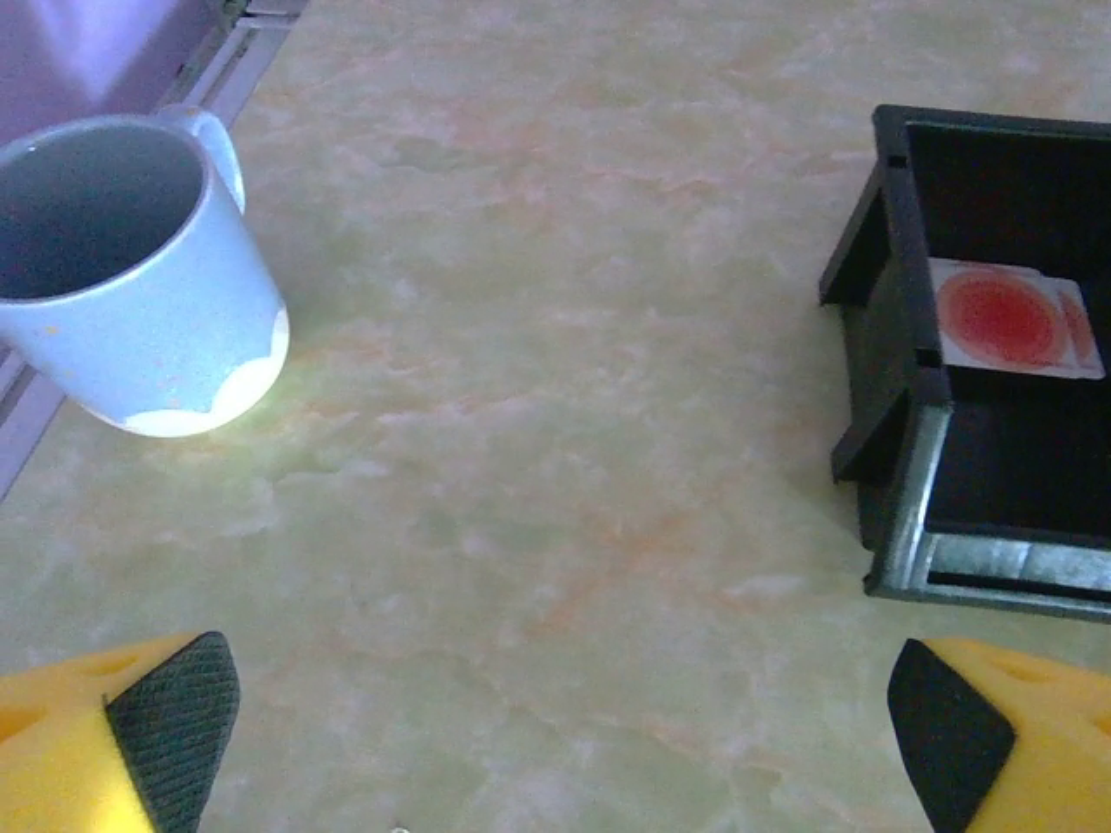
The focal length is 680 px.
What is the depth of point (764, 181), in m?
0.358
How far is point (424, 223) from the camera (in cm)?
34.5
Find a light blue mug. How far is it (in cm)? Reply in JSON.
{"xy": [125, 278], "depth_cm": 20.2}
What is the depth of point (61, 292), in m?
0.249
